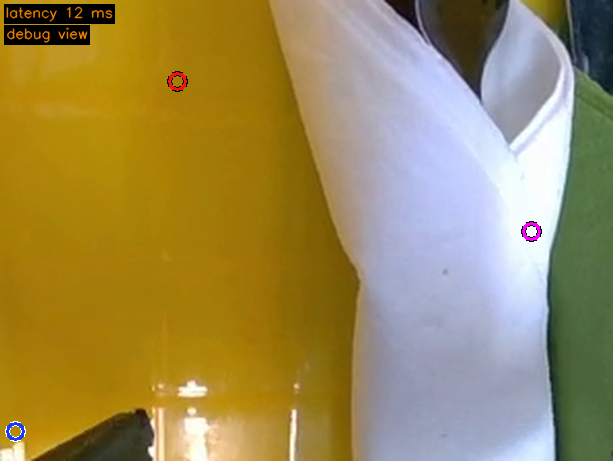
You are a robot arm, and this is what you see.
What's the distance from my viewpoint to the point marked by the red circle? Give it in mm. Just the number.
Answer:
145
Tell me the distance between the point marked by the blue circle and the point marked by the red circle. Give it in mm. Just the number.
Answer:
73
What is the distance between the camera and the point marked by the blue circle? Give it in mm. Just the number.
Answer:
156
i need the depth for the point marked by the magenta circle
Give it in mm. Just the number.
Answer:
132
